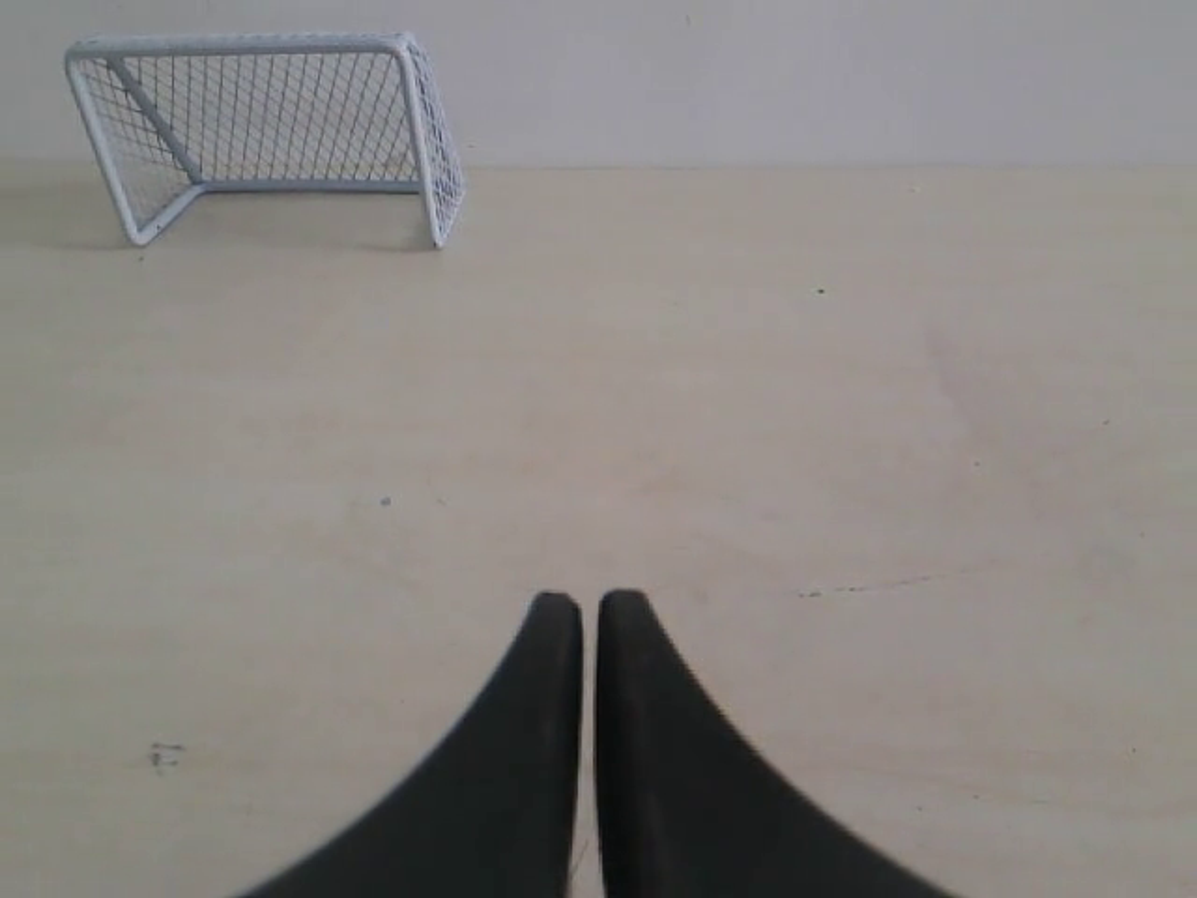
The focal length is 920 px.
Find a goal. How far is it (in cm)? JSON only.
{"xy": [230, 113], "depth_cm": 65.9}
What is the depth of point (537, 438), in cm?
42.5
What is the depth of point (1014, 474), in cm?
39.0
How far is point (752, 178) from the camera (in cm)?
65.3
